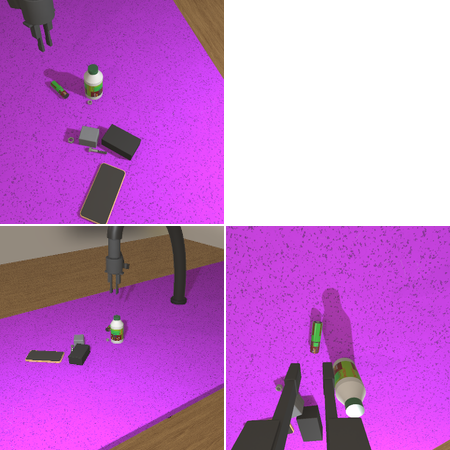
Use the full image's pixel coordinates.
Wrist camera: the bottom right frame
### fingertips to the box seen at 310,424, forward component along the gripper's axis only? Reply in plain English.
The remaining forward travel before the fingers are even with the box seen at 310,424 is 0.133 m.

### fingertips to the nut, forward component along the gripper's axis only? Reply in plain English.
The remaining forward travel before the fingers are even with the nut is 0.171 m.

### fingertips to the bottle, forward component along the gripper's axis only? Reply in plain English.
The remaining forward travel before the fingers are even with the bottle is 0.078 m.

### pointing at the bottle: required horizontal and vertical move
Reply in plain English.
The alignment correction needed for the bottle in the gripper's frame is 0.059 m right and 0.092 m down.

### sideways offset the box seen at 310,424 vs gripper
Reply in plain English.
The sideways correction needed to align the end effector with the box seen at 310,424 is 0.018 m left.

